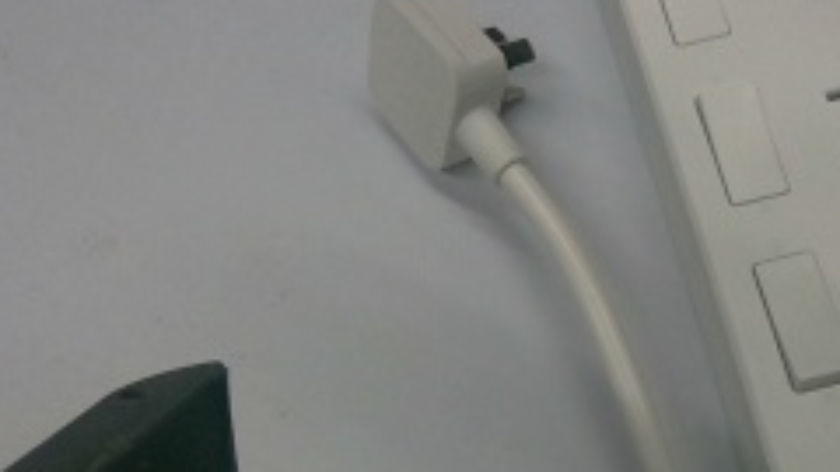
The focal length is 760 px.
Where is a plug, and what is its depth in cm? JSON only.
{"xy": [446, 61], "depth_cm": 17.4}
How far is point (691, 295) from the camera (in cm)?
19.1
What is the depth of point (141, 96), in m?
0.225
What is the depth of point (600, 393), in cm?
18.7
